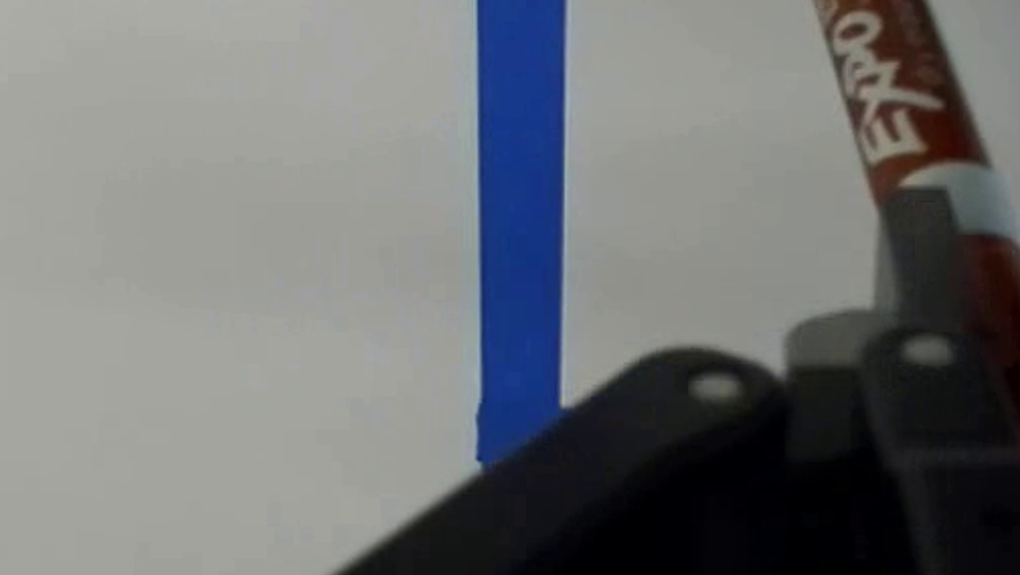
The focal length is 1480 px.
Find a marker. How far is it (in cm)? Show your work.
Position in the image: (913, 128)
Edges: (867, 178), (978, 136)
Size in the image = √((978 − 867)² + (178 − 136)²) = 119 px
Real size ≈ 1.5 cm
Depth = focal length × real size / size in the image = 1480 × 1.5 / 119 = 18.7 cm
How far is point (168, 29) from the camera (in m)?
0.40
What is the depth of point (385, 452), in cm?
45.5
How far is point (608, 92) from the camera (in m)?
0.39
